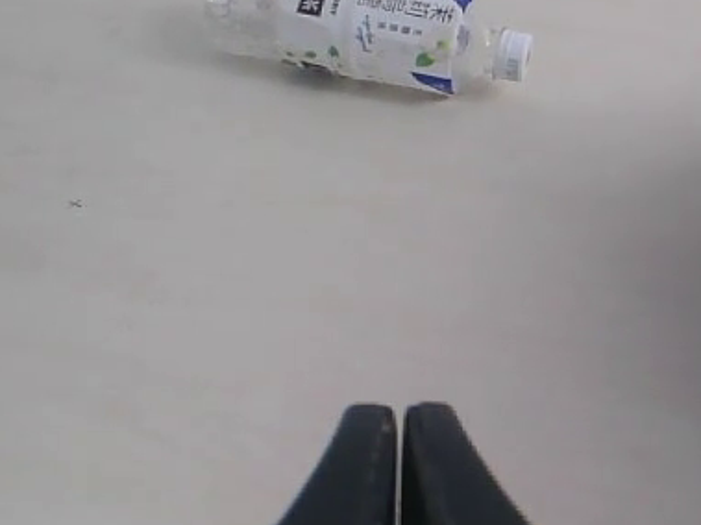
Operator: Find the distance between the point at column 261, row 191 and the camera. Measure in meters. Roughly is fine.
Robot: 0.53 meters
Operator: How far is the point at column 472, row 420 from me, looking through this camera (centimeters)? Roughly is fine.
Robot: 42 centimeters
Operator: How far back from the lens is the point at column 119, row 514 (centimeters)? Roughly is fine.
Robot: 41 centimeters
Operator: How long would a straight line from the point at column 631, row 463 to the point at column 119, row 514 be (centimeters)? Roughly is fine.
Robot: 22 centimeters
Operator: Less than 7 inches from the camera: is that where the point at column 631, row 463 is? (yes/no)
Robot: no
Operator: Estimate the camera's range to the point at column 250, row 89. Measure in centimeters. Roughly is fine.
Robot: 60 centimeters
